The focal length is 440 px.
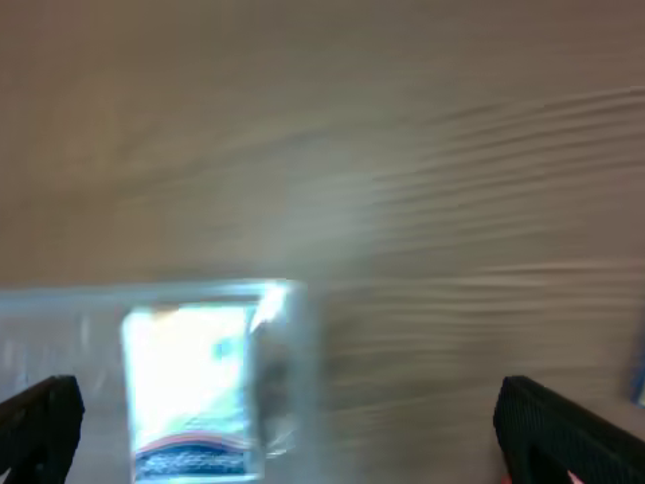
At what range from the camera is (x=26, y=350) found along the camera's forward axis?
1.041 feet

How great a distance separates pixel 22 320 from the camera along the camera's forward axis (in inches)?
12.59

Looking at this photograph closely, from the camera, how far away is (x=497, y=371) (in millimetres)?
323

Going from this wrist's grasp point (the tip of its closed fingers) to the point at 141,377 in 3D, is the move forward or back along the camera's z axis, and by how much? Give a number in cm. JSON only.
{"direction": "forward", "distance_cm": 16.3}

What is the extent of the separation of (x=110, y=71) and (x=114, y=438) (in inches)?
11.48

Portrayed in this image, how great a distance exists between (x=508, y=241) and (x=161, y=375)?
0.259 meters

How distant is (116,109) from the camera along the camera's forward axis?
342mm

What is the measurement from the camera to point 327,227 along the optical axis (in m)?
0.333

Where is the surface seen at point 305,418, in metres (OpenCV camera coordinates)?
(-0.013, 0.128, 0.316)

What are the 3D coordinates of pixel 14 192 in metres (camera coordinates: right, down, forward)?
(-0.252, -0.040, 0.332)

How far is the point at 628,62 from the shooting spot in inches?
13.84

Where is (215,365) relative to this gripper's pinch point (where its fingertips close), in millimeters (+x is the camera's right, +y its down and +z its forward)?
(-54, 37, 156)

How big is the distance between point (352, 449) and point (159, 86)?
31.8cm

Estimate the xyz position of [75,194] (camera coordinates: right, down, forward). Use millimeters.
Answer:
(-198, -38, 333)

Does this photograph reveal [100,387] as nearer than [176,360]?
No

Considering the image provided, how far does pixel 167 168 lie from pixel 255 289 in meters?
0.120

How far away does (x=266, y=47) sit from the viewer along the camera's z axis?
0.350 metres

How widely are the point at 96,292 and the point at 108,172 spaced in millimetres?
96

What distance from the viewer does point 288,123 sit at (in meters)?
0.343

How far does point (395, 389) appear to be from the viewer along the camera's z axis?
0.320 meters

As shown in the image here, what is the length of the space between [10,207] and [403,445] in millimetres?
356

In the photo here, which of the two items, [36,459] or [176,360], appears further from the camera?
[176,360]

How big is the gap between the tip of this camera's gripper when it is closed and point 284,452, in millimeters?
249

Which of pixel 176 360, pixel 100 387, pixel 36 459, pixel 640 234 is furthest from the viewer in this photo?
pixel 640 234

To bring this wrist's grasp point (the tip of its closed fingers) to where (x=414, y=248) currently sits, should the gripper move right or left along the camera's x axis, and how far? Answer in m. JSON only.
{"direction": "right", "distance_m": 0.077}

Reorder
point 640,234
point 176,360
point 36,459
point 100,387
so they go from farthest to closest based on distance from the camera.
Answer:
point 640,234
point 100,387
point 176,360
point 36,459

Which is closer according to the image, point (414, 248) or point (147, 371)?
point (147, 371)
